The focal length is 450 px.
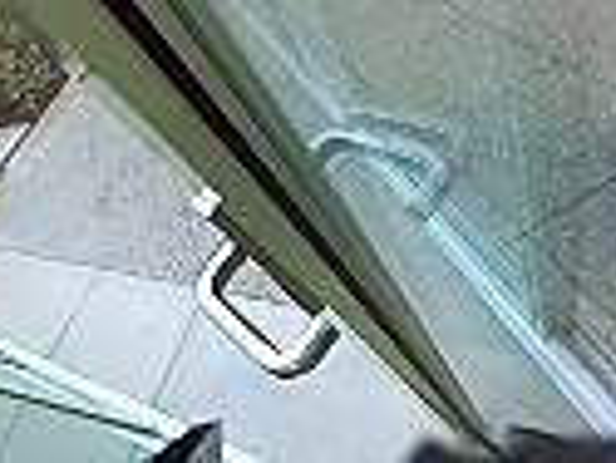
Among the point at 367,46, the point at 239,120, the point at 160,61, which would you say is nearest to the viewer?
the point at 160,61

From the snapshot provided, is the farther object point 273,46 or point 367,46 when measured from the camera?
point 367,46

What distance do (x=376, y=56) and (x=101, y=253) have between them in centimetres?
220.1

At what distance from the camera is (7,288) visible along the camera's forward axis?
2.404m

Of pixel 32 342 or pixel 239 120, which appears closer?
pixel 239 120

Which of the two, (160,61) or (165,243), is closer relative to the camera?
(160,61)

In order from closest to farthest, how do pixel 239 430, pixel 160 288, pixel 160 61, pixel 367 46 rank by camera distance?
pixel 160 61 → pixel 367 46 → pixel 239 430 → pixel 160 288

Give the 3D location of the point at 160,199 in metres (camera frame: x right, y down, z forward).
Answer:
(-0.687, -0.149, 2.066)

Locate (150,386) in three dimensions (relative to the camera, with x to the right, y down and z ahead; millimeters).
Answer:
(-564, 557, 1589)

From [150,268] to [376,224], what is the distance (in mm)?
1741

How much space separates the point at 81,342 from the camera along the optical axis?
191.2cm

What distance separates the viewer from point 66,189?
2.716 m

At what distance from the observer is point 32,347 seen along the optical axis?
1.981 m

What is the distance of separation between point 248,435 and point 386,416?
18.05 inches

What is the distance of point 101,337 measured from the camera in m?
1.892

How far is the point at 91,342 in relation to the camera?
1880 mm

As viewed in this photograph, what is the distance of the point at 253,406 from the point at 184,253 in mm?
694

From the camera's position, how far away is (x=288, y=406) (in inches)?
56.78

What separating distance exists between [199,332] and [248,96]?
1.572m

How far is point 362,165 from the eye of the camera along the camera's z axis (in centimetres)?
36.3

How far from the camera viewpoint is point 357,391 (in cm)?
137.3

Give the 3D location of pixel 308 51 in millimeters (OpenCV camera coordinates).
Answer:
(0, -120, 296)

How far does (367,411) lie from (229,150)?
1.246 metres
